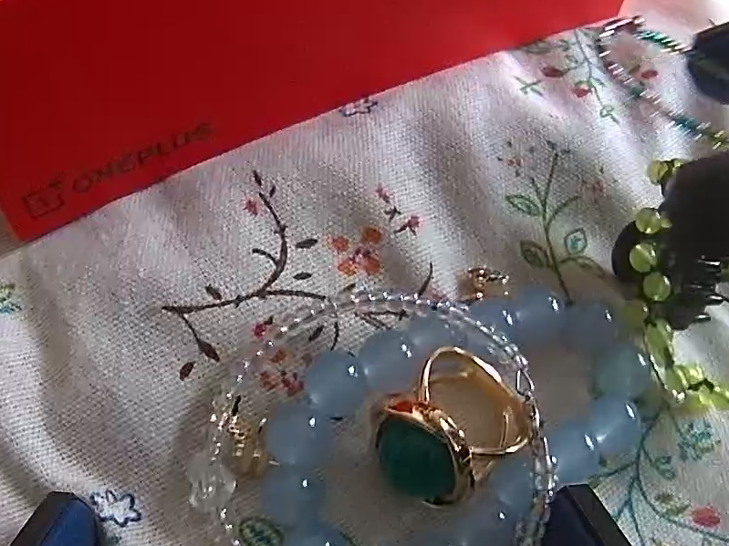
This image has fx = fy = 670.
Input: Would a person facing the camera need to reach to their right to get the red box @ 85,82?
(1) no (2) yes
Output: (2)
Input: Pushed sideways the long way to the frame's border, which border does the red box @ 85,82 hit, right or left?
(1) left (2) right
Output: (2)
